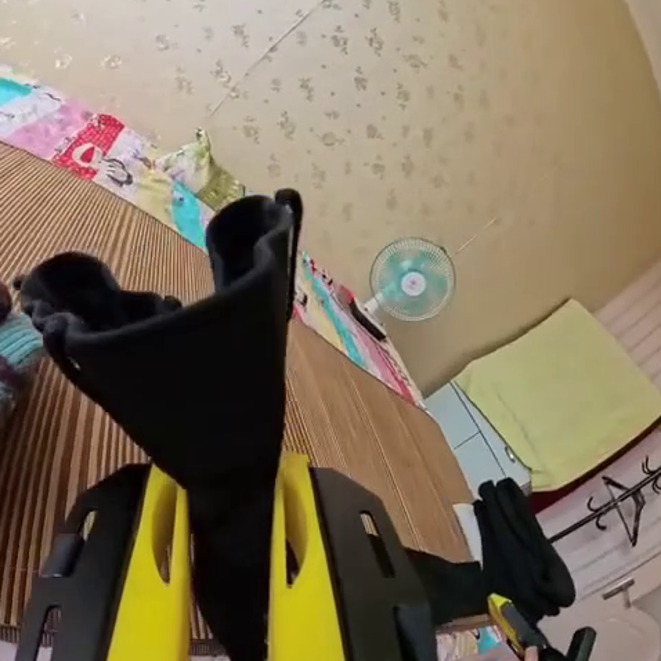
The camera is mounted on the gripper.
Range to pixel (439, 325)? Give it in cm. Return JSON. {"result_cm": 291.4}
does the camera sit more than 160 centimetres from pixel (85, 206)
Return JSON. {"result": false}
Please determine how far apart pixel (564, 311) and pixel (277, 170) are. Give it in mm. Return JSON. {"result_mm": 2525}
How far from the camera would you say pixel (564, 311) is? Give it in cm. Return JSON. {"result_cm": 310.6}
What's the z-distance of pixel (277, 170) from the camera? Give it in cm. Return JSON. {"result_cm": 199.0}
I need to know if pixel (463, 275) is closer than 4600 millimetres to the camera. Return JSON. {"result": true}
